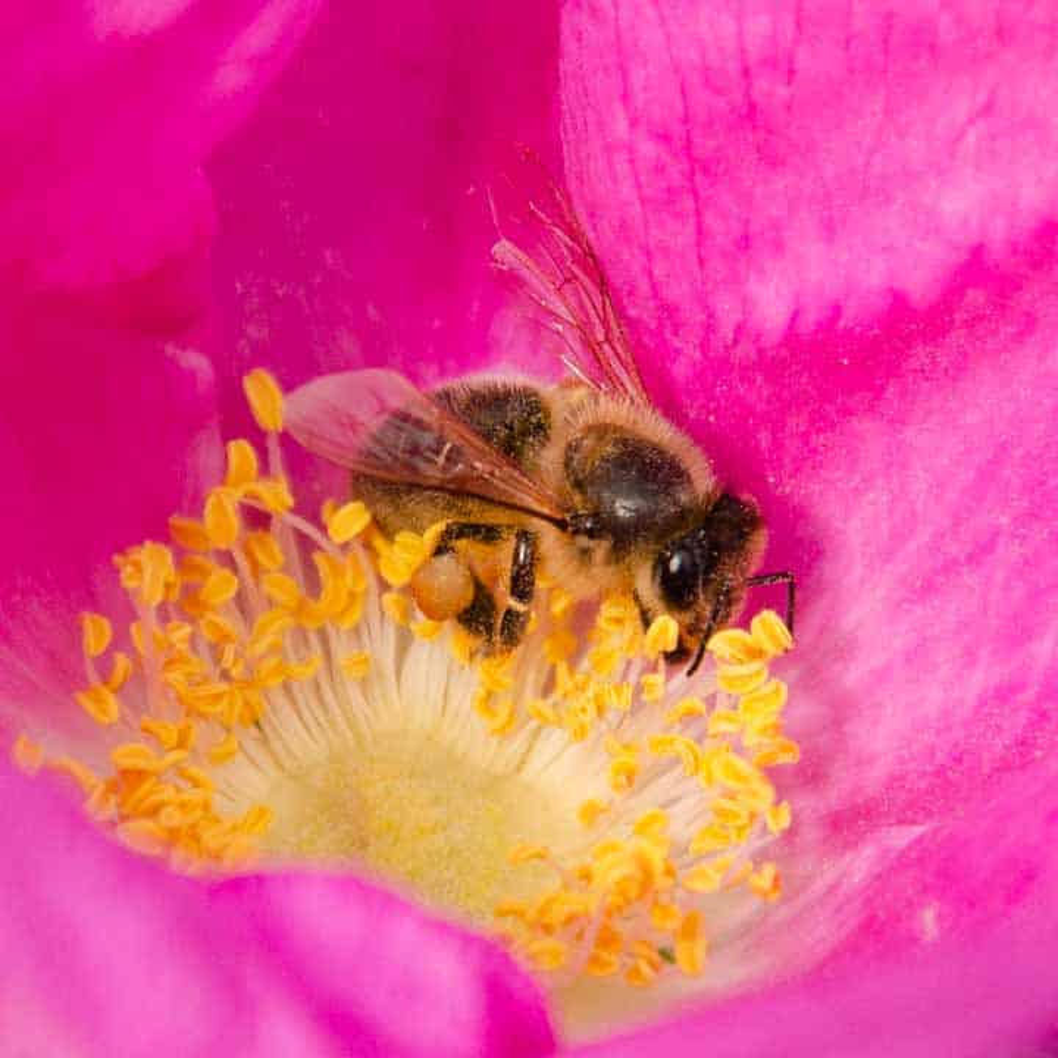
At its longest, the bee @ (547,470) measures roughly 1.6 centimeters.
